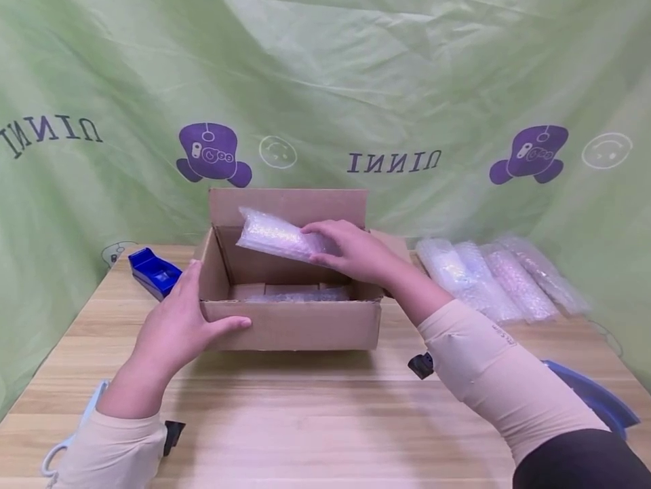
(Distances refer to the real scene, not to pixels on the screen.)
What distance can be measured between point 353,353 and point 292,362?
113 mm

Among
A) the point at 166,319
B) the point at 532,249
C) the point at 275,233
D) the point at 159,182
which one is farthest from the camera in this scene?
the point at 532,249

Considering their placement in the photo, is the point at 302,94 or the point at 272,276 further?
the point at 272,276

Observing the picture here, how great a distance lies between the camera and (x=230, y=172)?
23.10 inches

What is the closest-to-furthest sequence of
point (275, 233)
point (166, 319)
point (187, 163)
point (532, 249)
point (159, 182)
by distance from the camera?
point (166, 319) < point (275, 233) < point (187, 163) < point (159, 182) < point (532, 249)

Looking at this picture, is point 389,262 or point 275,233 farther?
point 275,233

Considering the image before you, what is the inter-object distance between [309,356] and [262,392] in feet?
0.34

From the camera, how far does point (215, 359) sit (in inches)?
21.52

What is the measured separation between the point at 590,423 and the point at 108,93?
766 millimetres

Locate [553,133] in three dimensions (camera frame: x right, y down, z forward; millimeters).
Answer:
(429, -230, 612)

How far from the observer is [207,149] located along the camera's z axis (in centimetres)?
54.9

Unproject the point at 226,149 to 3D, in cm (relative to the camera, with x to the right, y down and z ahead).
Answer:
(-17.7, -18.9, 55.8)

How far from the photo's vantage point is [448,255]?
27.96 inches

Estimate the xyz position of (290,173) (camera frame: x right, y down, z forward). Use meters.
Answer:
(-0.068, -0.150, 0.603)

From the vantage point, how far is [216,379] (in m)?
0.51

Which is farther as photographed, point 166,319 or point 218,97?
point 218,97

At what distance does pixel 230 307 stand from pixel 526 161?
0.64 m

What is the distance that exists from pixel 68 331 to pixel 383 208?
0.66 meters

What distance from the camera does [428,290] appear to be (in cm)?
39.7

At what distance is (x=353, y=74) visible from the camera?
0.46 metres

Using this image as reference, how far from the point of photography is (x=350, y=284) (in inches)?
25.70

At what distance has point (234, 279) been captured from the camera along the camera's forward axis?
637 mm

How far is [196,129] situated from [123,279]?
388 millimetres
